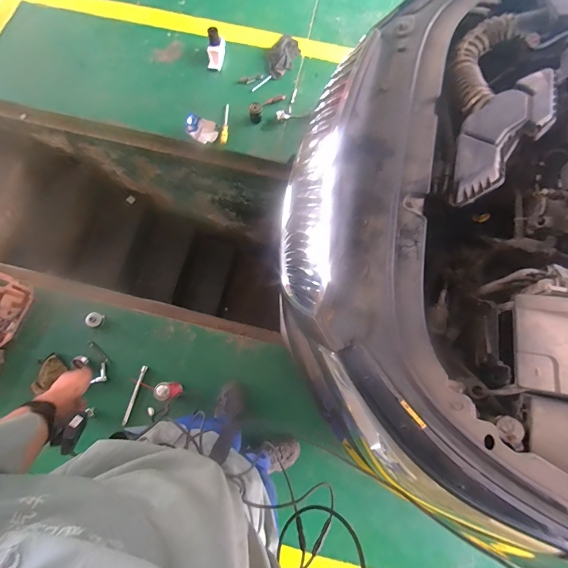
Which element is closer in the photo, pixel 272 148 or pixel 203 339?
pixel 203 339

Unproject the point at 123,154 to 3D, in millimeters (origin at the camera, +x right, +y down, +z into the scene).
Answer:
(-940, -758, 1952)

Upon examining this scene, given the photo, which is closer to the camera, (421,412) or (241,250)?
(421,412)

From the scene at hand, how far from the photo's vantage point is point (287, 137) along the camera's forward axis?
1801 millimetres

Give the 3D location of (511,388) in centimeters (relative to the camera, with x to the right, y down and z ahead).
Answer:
(47.9, 21.9, 70.1)

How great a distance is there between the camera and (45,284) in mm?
1491

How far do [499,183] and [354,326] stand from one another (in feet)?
1.710

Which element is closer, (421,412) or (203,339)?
(421,412)

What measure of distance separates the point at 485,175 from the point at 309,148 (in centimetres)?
45.1

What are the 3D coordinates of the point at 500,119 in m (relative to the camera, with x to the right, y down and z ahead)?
(0.531, -0.403, 0.818)

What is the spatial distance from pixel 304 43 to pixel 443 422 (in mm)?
1944

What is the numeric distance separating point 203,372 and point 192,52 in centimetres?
169.9

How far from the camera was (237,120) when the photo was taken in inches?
70.13

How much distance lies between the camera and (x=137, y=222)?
229.8 cm

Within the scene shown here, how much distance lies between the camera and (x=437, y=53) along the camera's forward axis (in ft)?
3.094

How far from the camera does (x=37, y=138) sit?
6.115 ft

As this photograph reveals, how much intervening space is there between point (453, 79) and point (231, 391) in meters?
1.329

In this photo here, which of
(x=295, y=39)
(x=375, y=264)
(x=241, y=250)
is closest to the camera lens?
(x=375, y=264)

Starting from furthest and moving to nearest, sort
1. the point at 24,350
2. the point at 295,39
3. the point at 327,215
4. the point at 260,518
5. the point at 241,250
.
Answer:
the point at 241,250, the point at 295,39, the point at 24,350, the point at 327,215, the point at 260,518

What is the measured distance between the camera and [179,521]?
0.335 meters

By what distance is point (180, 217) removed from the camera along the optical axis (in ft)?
7.514

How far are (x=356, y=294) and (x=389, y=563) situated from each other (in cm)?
111.6

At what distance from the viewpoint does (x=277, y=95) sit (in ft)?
5.755
